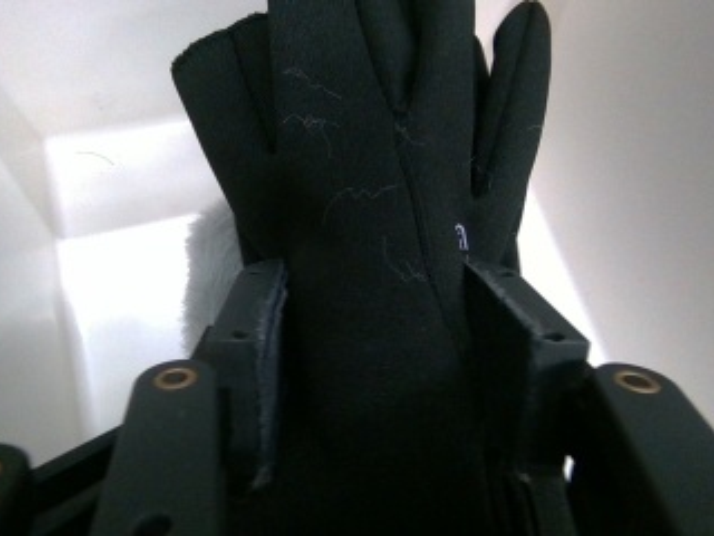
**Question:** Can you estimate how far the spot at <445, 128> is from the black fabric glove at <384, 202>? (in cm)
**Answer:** 2.2 centimetres.

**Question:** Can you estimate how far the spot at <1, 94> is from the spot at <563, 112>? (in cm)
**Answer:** 22.4 centimetres.

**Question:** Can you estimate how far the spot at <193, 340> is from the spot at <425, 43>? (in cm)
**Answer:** 14.1 centimetres.

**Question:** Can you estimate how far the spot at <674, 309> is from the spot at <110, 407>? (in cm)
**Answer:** 22.2 centimetres.

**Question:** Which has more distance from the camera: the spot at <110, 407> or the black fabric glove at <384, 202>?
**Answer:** The spot at <110, 407>.

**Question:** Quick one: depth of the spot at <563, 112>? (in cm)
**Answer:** 21.1 centimetres.

